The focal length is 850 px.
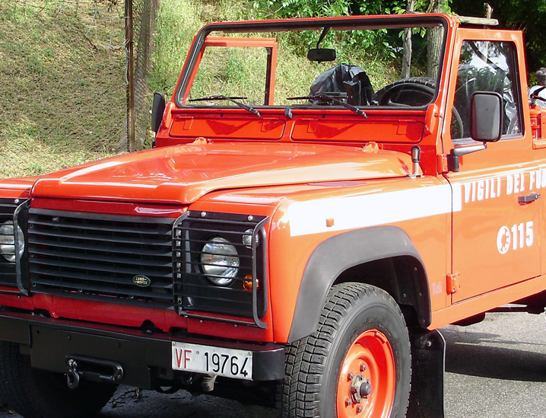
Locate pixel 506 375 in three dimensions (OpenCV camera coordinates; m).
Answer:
(1.68, 1.19, 6.03)

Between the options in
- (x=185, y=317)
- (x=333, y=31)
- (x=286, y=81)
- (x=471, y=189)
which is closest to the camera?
(x=185, y=317)

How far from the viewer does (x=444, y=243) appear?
14.9 feet

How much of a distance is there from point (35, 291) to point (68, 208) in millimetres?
471

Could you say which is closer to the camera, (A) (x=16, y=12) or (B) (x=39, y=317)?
(B) (x=39, y=317)

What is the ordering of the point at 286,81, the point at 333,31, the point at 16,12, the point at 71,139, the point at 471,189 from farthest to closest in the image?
the point at 16,12 → the point at 71,139 → the point at 286,81 → the point at 333,31 → the point at 471,189

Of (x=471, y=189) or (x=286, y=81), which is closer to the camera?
(x=471, y=189)

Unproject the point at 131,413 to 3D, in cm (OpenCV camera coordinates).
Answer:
(-87, 126, 519)

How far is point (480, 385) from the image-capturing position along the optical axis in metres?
5.78

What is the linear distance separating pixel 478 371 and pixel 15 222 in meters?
3.57

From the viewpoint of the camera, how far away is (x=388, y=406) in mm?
4246

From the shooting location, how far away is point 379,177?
4452 millimetres

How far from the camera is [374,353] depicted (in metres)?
4.21

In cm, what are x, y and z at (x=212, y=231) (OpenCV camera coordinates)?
(-26, 9, 360)

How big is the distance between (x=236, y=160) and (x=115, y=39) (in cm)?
1328

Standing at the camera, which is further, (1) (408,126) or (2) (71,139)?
(2) (71,139)

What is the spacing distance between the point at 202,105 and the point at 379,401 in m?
2.33

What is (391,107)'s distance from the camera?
16.0ft

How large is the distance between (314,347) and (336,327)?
0.14 m

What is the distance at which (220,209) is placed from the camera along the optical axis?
366 centimetres

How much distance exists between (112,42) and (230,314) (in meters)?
14.3

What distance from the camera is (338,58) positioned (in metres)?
6.44

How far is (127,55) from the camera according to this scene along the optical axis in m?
9.41
